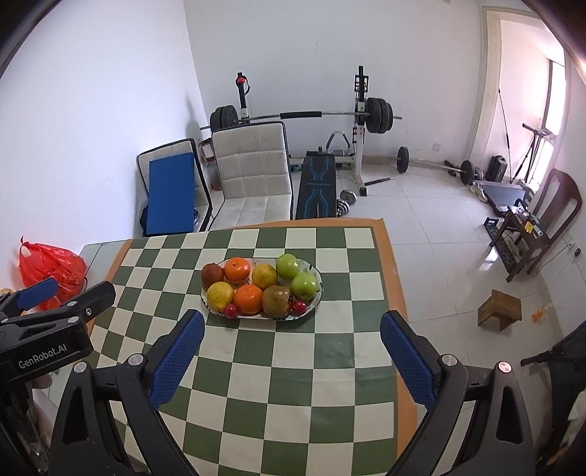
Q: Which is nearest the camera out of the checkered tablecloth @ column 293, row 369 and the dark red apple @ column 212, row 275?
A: The checkered tablecloth.
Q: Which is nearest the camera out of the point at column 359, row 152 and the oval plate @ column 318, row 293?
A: The oval plate @ column 318, row 293.
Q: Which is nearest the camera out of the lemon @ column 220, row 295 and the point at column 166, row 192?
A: The lemon @ column 220, row 295.
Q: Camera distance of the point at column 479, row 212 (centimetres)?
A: 162.4 centimetres.
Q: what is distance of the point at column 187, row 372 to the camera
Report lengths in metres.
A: 0.381 metres.
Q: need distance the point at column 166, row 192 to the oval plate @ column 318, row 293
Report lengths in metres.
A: 1.011 metres.
